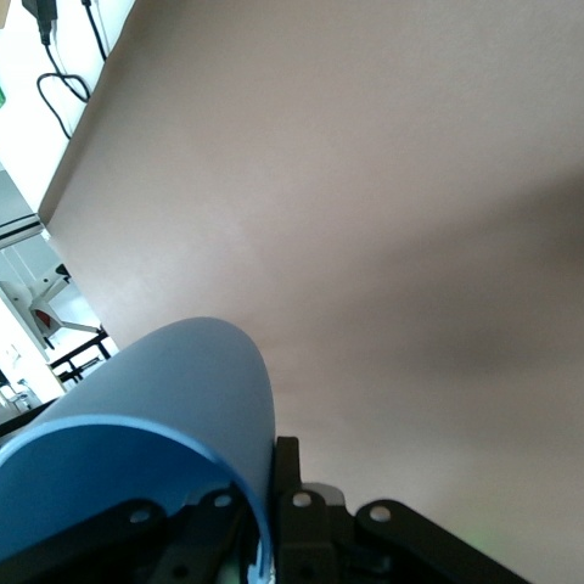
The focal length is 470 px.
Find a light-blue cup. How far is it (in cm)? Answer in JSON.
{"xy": [169, 425], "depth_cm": 10.5}
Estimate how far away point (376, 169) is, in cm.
45.8
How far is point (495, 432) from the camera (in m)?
0.517
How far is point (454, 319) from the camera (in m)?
0.481
